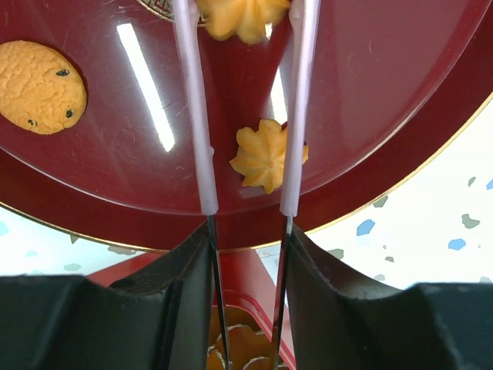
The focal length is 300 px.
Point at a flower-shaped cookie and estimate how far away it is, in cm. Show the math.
Location: (259, 159)
Edges: (254, 186), (261, 119)
Size in the image = √((261 − 254)² + (186 − 119)²) = 67 px
True size ≈ 3.8 cm
Distance = focal length × true size / size in the image = 300 × 3.8 / 67 = 17.0 cm
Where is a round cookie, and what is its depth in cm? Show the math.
Location: (43, 96)
Edges: (43, 45), (43, 133)
Size in the image = 133 − 45 = 88 px
True size ≈ 4.1 cm
Distance = focal length × true size / size in the image = 300 × 4.1 / 88 = 14.0 cm
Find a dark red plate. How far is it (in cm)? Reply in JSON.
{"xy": [112, 179], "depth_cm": 17.2}
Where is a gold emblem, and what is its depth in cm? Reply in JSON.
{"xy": [162, 11], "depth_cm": 13.1}
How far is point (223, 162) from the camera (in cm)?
17.3
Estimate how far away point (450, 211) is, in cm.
21.3
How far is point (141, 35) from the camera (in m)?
0.135
